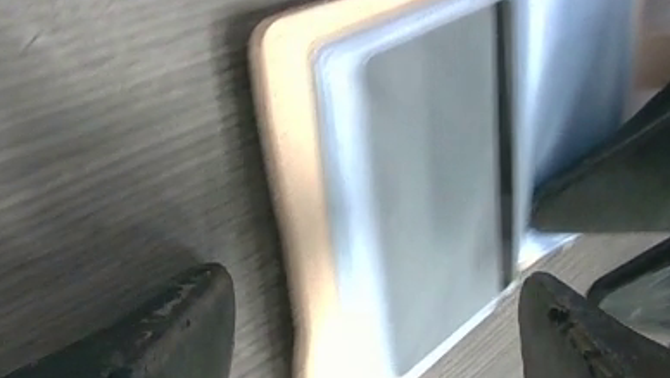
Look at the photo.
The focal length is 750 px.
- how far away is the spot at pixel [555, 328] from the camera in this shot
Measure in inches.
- ~4.4 in
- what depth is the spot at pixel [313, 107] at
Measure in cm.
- ~14.6 cm
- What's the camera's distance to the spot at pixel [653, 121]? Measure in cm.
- ~21.3 cm
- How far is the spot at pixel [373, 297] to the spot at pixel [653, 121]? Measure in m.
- ~0.103 m
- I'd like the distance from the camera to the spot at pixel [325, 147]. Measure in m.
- ~0.150 m
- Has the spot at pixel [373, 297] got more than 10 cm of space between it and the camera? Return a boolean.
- True
